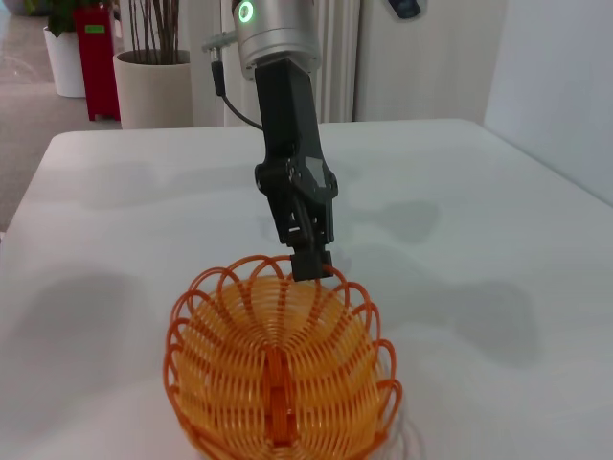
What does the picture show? A robot arm with a black gripper reaches down to the rim of an orange woven basket on a white table.
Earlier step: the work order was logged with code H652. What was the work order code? H652
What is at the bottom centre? An orange woven basket
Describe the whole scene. An orange woven basket with a looped rim sits on a white surface, with a grey and black robot arm touching its far edge. An orange piece lies across the middle of the basket. Behind the table are planters, a red object and a grey floor.
For the log: distance between point (234, 160) and the potted plant at (154, 77)? (in inches) Round it. 72 inches
